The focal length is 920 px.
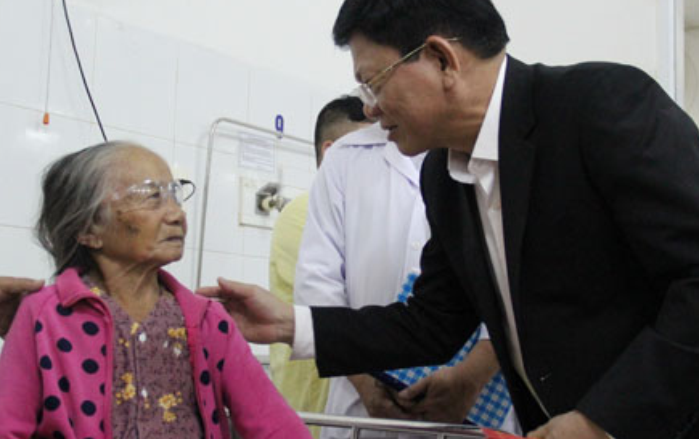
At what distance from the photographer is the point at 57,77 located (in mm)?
3535

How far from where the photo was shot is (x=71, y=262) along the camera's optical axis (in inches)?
74.3

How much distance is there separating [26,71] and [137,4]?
2.09 ft

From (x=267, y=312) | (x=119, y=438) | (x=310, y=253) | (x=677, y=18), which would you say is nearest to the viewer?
(x=119, y=438)

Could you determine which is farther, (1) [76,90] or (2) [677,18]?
(2) [677,18]

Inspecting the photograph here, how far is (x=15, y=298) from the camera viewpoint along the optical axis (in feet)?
6.28

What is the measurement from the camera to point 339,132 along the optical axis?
303 centimetres

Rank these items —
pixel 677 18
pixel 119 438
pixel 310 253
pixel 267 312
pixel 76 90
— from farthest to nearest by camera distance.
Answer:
pixel 677 18 > pixel 76 90 > pixel 310 253 > pixel 267 312 > pixel 119 438

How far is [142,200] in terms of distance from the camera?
1847mm

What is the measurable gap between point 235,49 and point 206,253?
97cm

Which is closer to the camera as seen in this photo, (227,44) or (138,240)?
(138,240)

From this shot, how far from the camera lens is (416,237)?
2.47m

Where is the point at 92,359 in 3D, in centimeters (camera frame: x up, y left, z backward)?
(-25, 47, -166)

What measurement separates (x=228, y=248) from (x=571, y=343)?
8.63 feet

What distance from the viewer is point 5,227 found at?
3.34 m

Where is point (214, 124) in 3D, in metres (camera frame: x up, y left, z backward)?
(0.41, 0.59, -4.03)

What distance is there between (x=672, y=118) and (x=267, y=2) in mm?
3184

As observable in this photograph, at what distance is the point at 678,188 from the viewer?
147 cm

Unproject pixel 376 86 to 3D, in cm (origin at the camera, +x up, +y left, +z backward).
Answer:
(26, -5, -180)

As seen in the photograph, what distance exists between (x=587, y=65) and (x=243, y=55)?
9.24 feet

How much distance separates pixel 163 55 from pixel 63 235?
2.17m

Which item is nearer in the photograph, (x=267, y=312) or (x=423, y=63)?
(x=423, y=63)

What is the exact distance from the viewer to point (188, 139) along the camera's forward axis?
3.97 metres
